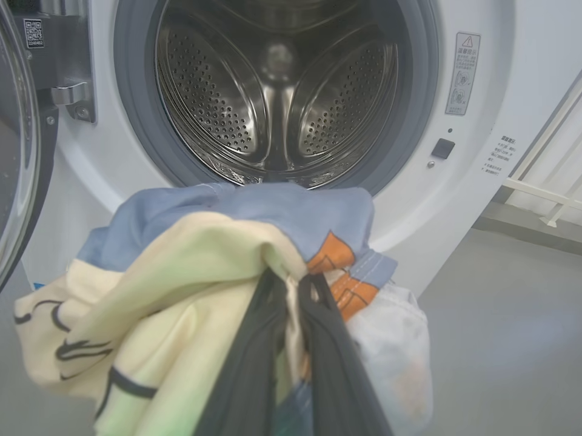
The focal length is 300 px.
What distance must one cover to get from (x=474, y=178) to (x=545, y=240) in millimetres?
1371

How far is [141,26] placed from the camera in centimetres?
26.9

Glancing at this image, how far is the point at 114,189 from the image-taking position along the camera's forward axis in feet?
1.185

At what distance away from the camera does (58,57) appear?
9.82 inches

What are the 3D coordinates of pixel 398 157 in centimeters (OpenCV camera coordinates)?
(13.0, -7.4, 35.6)

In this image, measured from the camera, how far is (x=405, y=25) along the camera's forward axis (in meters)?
0.276

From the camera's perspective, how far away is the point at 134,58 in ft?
0.932

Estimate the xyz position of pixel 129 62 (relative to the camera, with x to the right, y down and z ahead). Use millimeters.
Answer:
(-158, -152, 286)

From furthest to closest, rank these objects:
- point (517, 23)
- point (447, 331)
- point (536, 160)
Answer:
point (536, 160), point (447, 331), point (517, 23)

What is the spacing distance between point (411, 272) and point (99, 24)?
1.585 feet

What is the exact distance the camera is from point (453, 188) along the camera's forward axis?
0.369 m

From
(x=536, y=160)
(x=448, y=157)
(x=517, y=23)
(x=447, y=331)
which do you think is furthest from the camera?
(x=536, y=160)

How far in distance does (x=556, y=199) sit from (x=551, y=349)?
33.05 inches

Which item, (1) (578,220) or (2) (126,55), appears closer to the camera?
(2) (126,55)

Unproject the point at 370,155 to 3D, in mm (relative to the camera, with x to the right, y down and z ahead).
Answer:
(101, -79, 374)

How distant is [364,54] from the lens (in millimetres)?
339

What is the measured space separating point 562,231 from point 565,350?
82.2 centimetres

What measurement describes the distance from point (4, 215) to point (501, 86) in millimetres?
436

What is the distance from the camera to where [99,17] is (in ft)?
0.855

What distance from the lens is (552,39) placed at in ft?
0.881

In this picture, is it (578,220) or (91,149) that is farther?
(578,220)

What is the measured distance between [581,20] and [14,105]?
0.468 meters

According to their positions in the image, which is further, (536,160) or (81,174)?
(536,160)
